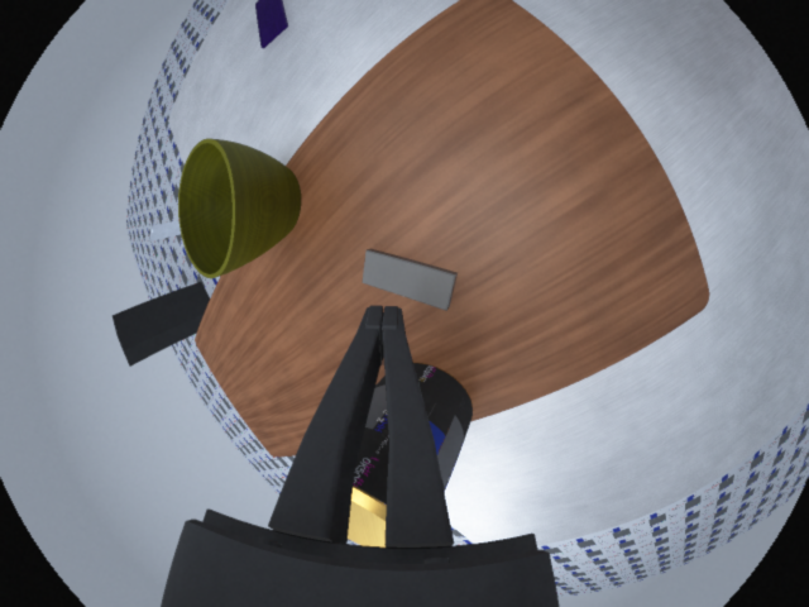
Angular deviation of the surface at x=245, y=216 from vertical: 3 degrees
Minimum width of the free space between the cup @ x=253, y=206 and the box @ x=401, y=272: 6.2 centimeters
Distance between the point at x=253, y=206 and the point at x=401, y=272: 9.7 centimeters
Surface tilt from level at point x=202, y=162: 84 degrees
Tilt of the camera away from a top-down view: 31 degrees
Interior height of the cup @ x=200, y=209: 6.4 centimeters
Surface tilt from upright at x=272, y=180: 13 degrees
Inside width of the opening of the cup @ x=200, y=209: 8.8 centimeters
